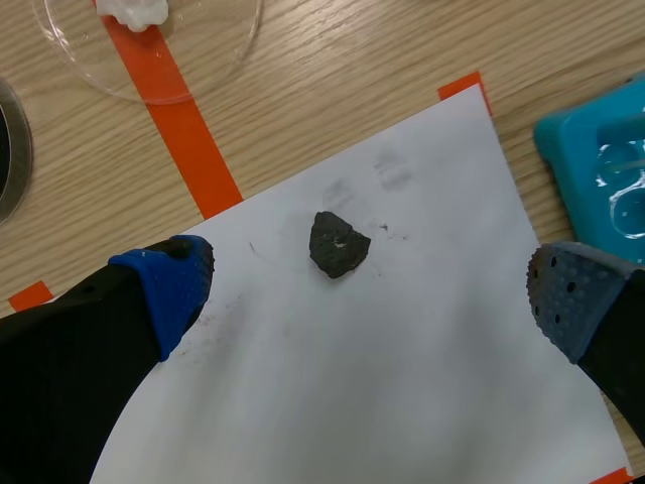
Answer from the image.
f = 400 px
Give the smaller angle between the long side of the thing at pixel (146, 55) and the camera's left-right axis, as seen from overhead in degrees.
Approximately 65 deg

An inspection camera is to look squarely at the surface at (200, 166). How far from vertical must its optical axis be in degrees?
Approximately 0 deg

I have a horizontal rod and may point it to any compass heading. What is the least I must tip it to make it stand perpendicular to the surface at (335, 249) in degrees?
Approximately 80 deg

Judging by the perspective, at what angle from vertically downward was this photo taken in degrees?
Approximately 8 deg

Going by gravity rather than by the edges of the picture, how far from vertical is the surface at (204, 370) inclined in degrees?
Approximately 90 deg

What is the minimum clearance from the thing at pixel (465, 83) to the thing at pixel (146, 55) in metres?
Approximately 0.096 m

